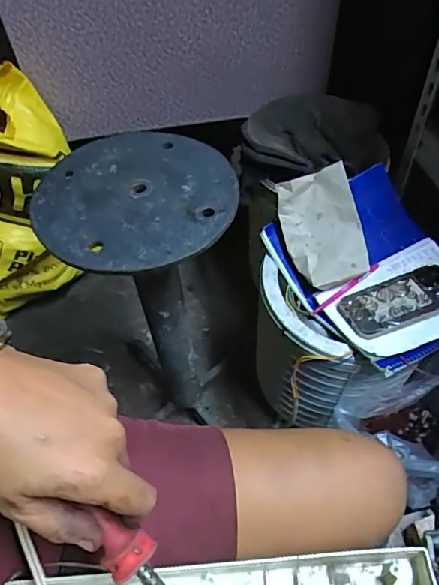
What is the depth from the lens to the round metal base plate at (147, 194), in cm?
50.4
